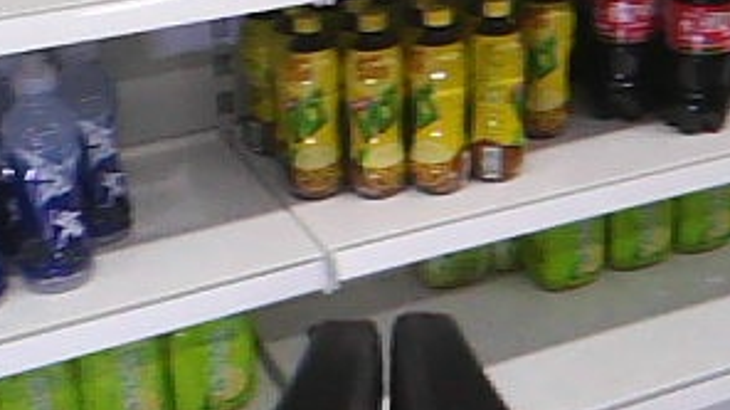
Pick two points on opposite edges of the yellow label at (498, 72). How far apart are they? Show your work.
Physical size: about 12.0 cm
Opposite edges: (498, 35), (498, 142)
Apparent size = 142 - 35 = 107 px
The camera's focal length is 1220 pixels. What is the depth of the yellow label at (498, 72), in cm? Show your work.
Distance from the camera = focal length * physical size / apparent size = 1220 * 12.0 / 107 = 136.8 cm
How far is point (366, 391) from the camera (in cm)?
9.9
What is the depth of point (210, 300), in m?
1.195
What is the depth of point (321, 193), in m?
1.341
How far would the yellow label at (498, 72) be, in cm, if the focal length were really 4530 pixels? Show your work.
Distance from the camera = focal length * physical size / apparent size = 4530 * 12.0 / 107 = 508.0 cm
